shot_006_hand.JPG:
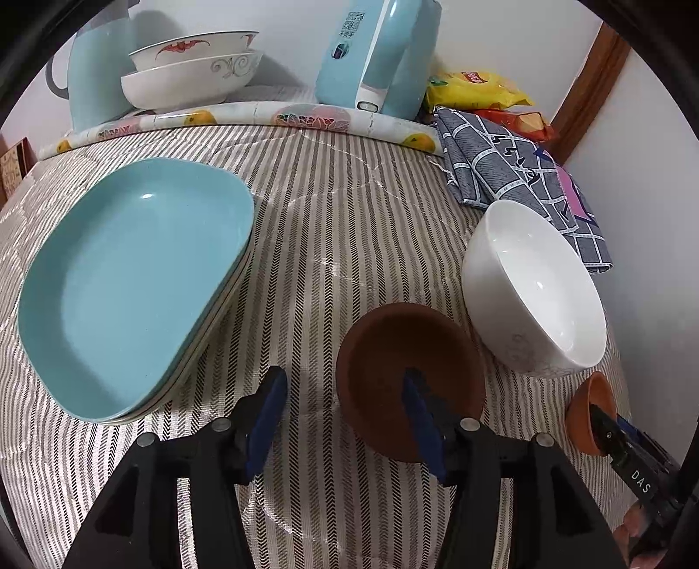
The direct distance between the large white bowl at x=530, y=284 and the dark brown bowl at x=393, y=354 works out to 133 millimeters.
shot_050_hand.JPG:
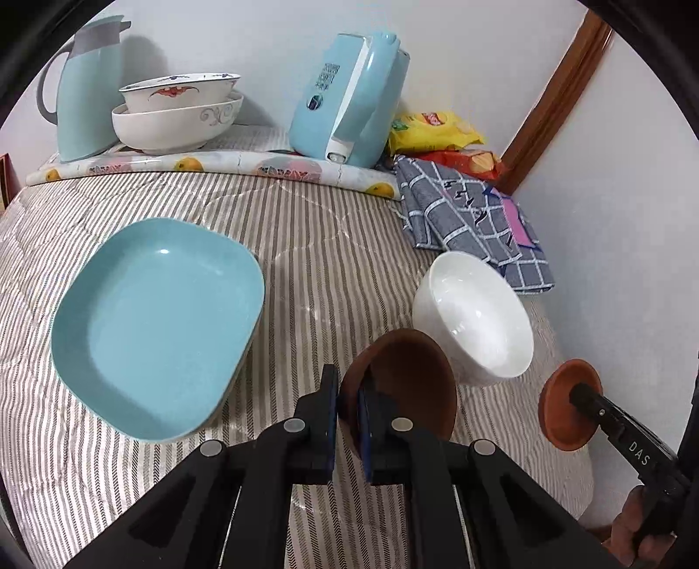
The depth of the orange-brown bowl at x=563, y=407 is 146 millimeters.
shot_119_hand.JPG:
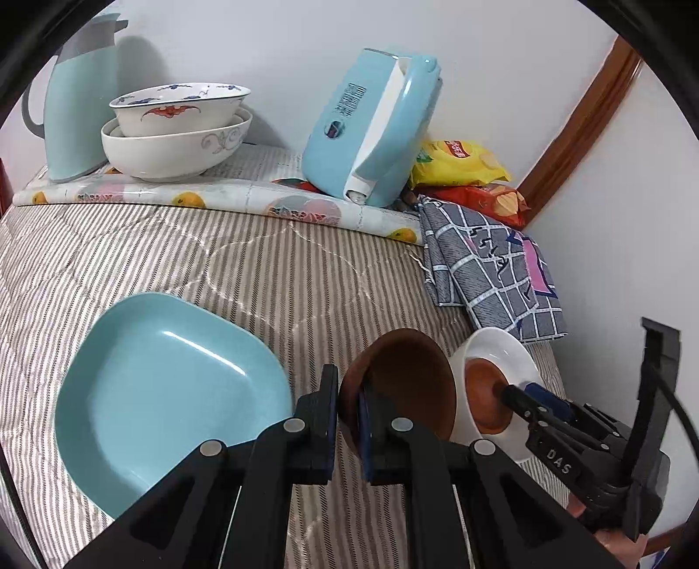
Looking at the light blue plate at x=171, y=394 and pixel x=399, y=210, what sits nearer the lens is the light blue plate at x=171, y=394.
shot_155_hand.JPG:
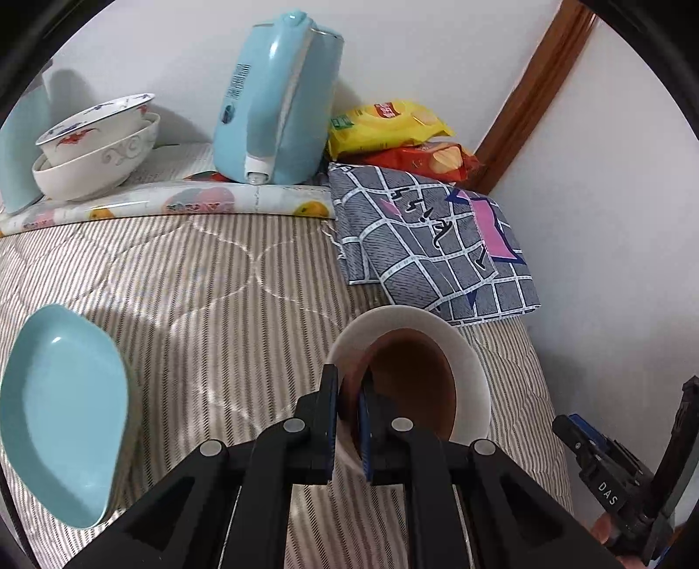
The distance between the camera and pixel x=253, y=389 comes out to 179 millimeters.
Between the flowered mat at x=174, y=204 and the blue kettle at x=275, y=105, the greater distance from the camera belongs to the flowered mat.
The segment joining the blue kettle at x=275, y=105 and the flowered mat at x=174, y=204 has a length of 141 millimeters.
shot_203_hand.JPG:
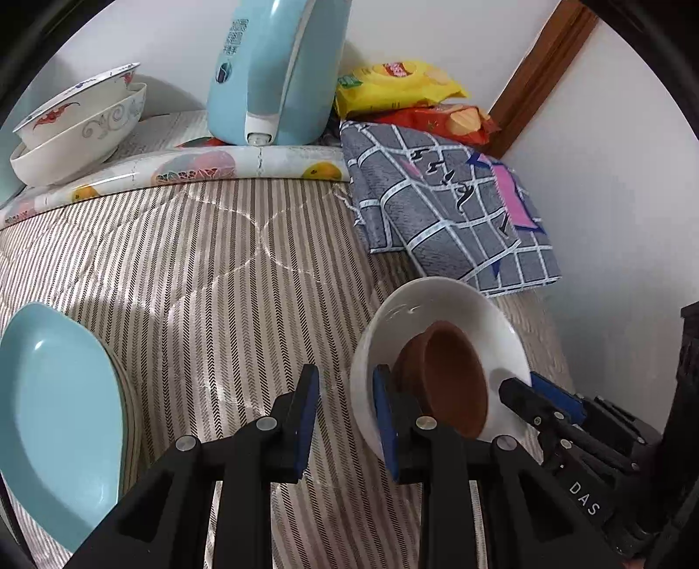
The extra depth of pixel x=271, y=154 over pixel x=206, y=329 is 51 millimeters.
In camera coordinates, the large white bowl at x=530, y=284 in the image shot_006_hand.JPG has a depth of 171 millimeters.
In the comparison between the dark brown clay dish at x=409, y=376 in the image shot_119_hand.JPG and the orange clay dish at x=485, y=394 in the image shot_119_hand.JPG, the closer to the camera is the dark brown clay dish.
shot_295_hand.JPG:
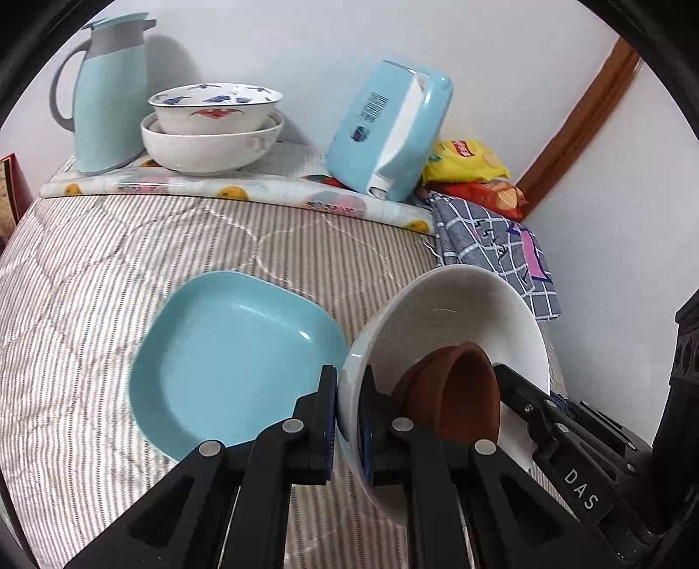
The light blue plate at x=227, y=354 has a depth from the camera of 187 millimeters.
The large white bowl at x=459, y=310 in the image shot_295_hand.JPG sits 139 millimeters from the camera.
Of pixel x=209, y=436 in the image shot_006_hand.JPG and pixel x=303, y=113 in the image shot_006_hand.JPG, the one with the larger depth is pixel x=303, y=113 in the image shot_006_hand.JPG.
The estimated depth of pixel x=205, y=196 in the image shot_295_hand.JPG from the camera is 268 millimeters.
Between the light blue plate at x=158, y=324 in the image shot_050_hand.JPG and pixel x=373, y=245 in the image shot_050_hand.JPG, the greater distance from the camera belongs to pixel x=373, y=245 in the image shot_050_hand.JPG.
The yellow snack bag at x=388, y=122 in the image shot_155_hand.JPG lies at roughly 303 millimeters from the camera.
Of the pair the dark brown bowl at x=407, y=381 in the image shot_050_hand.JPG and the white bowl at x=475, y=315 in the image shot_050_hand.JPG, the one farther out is the white bowl.
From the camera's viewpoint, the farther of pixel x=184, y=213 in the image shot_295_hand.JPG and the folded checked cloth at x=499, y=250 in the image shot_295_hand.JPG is the folded checked cloth at x=499, y=250 in the image shot_295_hand.JPG.
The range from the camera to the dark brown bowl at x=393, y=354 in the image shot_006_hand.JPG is 130 millimeters.
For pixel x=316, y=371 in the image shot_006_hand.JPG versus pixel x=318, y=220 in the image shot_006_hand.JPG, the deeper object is pixel x=318, y=220 in the image shot_006_hand.JPG.
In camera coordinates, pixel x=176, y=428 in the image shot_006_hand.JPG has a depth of 99 millimeters.
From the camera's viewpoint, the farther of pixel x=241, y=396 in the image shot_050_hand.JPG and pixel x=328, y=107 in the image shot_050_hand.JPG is pixel x=328, y=107 in the image shot_050_hand.JPG.
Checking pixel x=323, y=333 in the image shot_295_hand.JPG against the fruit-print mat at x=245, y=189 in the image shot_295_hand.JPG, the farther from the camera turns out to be the fruit-print mat at x=245, y=189 in the image shot_295_hand.JPG.
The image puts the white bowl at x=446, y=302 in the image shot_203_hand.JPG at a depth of 164 millimeters.
